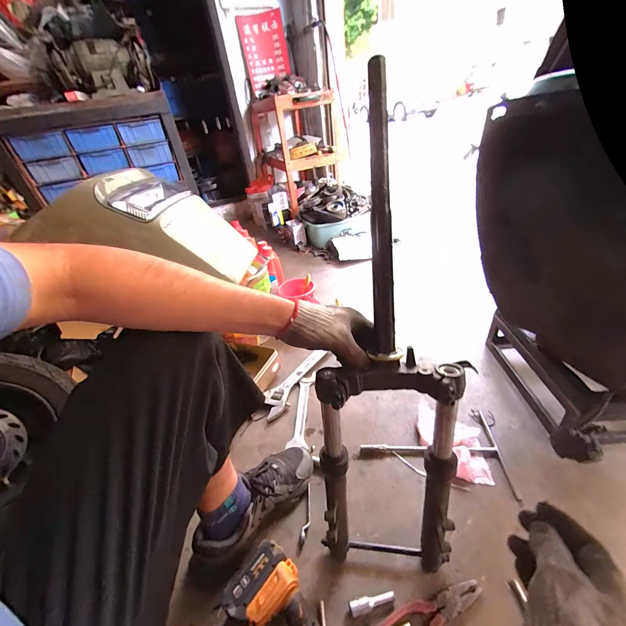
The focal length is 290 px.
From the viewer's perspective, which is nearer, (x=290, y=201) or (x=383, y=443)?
(x=383, y=443)

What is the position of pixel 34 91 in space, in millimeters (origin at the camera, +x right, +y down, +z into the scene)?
(-1263, -1003, 1299)

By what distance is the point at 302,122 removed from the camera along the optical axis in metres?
2.24

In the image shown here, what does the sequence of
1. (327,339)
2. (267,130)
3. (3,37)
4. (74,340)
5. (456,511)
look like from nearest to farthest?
(327,339) < (456,511) < (74,340) < (3,37) < (267,130)

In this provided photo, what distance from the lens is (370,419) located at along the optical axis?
0.76 m

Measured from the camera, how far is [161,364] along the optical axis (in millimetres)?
348

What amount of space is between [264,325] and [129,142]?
5.589 ft

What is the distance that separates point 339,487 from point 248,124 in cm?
240.4

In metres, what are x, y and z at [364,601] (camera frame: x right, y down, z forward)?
(0.085, 0.477, 0.474)

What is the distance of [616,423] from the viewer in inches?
26.92

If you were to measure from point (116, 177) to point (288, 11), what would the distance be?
6.600ft

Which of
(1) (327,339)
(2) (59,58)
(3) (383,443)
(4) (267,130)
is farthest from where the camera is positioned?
(4) (267,130)

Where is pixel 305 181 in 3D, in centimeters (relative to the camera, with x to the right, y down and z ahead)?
(-6.0, -108.7, 236.6)

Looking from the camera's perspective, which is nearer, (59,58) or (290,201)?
(59,58)

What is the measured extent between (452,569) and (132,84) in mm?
2238

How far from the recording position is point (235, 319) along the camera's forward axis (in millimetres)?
335

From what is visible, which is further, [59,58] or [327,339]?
[59,58]

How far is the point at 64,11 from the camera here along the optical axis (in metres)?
1.27

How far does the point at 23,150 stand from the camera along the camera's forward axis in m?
1.32

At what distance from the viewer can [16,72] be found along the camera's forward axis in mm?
1275

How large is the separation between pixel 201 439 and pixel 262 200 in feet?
6.75

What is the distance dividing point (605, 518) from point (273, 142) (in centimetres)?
252.3

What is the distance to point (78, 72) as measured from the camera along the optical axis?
1.29m
